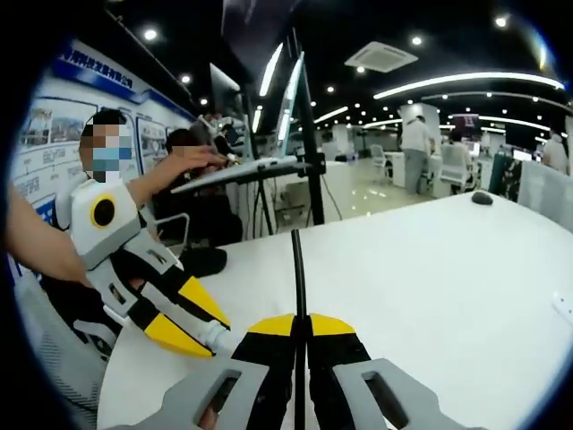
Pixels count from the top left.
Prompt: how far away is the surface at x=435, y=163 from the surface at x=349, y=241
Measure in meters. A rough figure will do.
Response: 3.4 metres

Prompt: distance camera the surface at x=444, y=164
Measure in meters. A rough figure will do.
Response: 2.3 metres

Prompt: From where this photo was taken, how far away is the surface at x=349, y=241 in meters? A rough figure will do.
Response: 0.3 metres

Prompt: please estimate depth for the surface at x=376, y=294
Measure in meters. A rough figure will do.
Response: 0.2 metres

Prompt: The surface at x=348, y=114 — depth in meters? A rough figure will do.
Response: 4.6 metres

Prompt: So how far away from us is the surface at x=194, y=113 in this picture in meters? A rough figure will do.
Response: 3.3 metres

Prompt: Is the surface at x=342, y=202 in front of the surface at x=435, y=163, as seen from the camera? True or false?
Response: true

